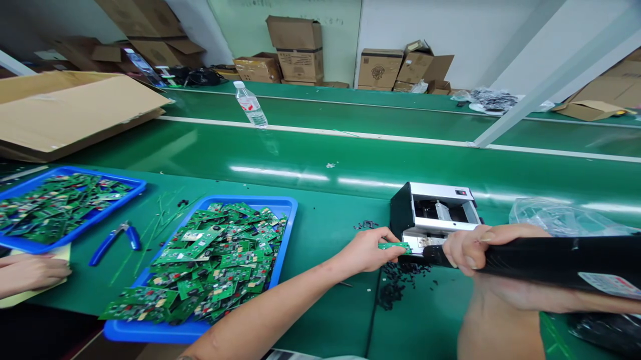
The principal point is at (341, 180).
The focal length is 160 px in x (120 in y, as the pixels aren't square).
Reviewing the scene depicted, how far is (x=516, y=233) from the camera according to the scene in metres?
0.129

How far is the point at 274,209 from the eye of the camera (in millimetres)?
436

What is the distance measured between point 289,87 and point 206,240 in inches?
54.01

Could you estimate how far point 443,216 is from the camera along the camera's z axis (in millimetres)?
308

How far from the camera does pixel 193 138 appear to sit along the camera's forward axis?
2.884 feet

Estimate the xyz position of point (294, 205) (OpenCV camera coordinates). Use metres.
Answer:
(-0.125, 0.089, 0.414)

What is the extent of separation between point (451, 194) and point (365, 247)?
22.2 cm

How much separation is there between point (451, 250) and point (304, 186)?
42.1 centimetres

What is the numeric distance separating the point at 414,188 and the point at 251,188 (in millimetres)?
463

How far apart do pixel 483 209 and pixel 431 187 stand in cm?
33.9

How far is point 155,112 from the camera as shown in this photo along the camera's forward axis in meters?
0.768

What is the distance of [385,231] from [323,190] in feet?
0.833

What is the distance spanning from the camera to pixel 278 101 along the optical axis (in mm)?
1117

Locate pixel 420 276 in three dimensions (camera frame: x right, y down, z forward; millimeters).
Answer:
(172, 282, 345)

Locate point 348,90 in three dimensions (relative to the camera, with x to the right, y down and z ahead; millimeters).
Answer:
(47, -863, 1145)

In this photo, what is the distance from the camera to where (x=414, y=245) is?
1.035 ft

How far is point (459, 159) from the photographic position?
2.548 ft

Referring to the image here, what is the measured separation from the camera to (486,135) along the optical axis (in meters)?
0.659
